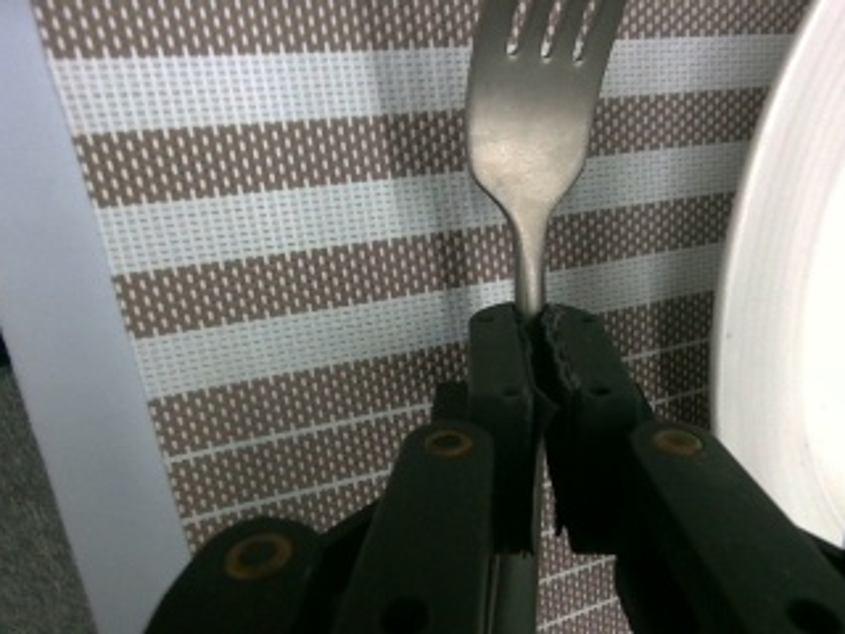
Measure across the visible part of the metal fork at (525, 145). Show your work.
Real span ~ 1.8 cm
Edge pixels: (468, 131), (583, 160)
Span in pixels = sqrt((583 - 468)**2 + (160 - 131)**2) = 119 px
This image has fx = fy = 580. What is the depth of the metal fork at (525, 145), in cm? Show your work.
Depth = focal length * real span / span in pixels = 580 * 1.8 / 119 = 8.8 cm
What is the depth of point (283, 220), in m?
0.103
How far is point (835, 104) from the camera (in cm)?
10.0
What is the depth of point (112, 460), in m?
0.102
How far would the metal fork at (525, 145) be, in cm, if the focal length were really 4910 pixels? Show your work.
Depth = focal length * real span / span in pixels = 4910 * 1.8 / 119 = 74.3 cm
